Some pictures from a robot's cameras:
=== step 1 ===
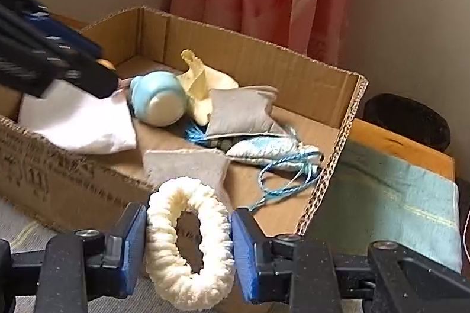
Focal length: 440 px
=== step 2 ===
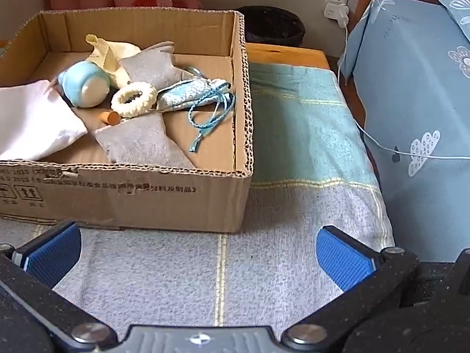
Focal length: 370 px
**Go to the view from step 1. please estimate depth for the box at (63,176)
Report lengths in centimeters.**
26.0

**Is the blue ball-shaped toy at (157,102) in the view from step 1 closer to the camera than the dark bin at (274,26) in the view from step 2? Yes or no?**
yes

